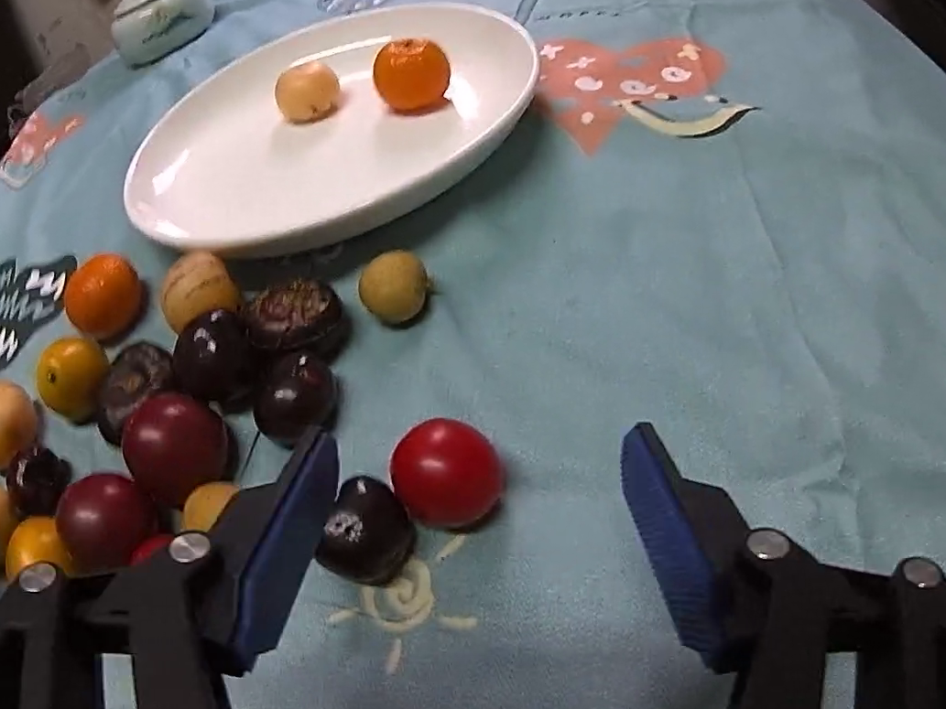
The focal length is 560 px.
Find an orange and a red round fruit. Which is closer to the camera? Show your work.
Orange: pixel (408, 72), depth ~ 29.8 cm
Red round fruit: pixel (444, 464), depth ~ 15.0 cm
Depths: 15.0 < 29.8
Closer: red round fruit
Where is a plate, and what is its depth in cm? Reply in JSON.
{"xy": [231, 179], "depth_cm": 31.1}
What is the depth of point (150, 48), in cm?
54.0
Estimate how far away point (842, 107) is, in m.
0.259
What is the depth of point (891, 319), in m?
0.172
